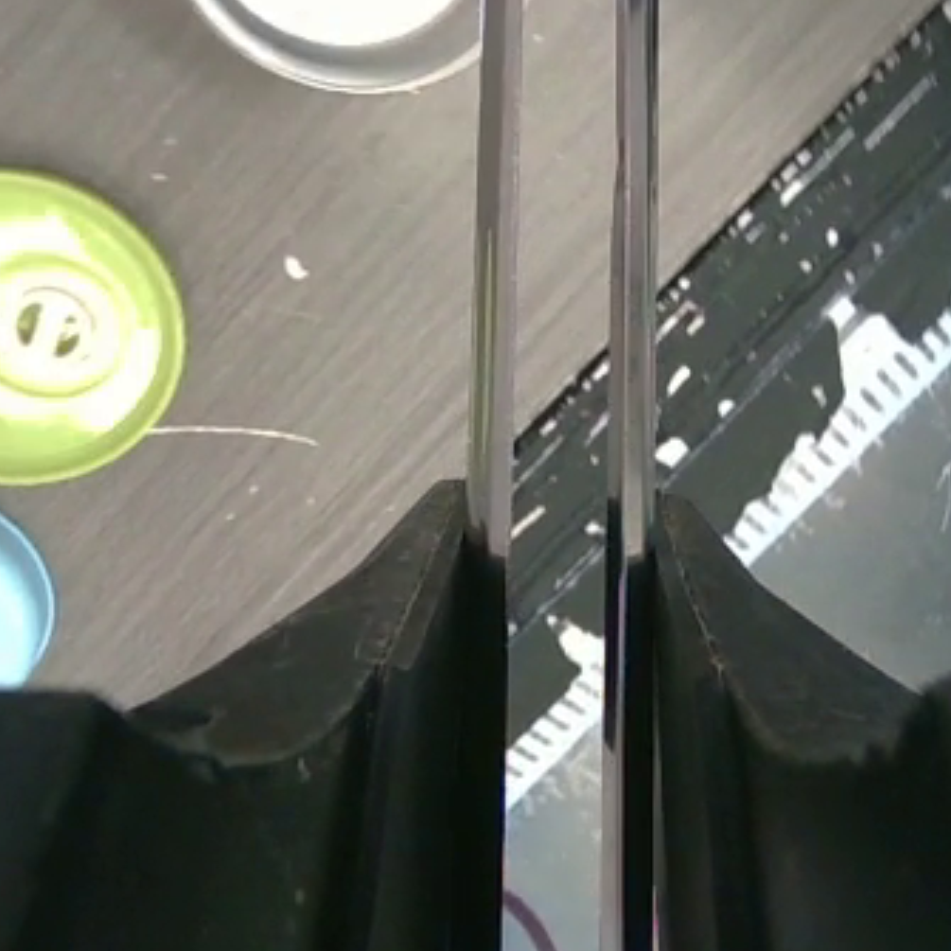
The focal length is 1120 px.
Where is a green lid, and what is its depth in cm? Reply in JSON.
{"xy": [4, 316], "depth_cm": 38.5}
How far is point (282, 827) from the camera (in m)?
0.050
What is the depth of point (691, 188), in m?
0.447
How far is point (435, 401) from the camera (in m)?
0.452
